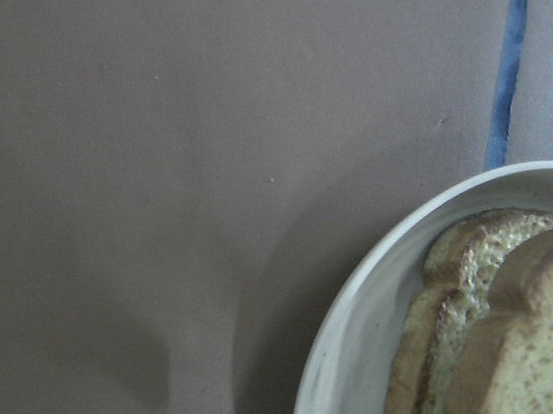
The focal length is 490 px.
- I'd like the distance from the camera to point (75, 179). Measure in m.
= 0.155
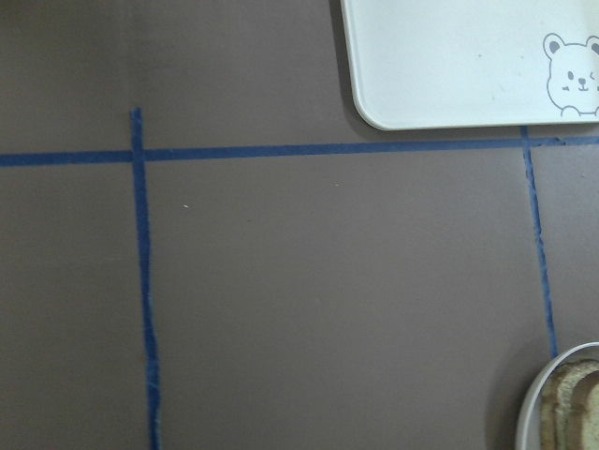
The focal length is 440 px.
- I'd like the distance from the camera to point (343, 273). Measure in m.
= 0.392
